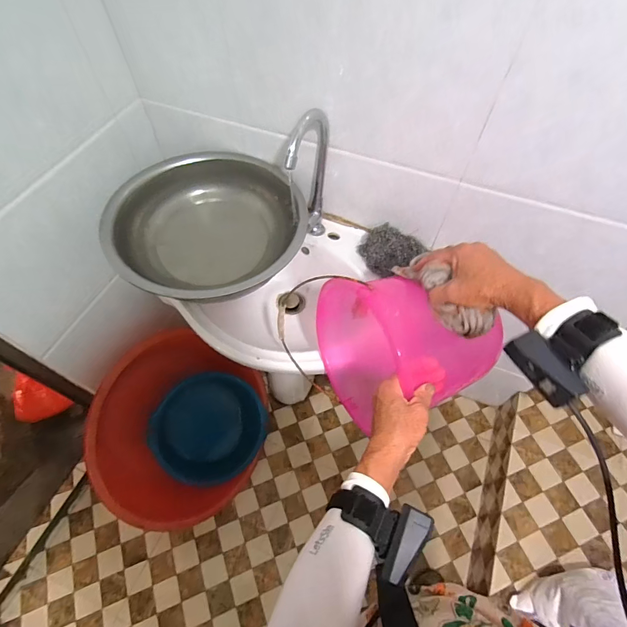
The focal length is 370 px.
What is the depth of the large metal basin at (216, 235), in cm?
73.0
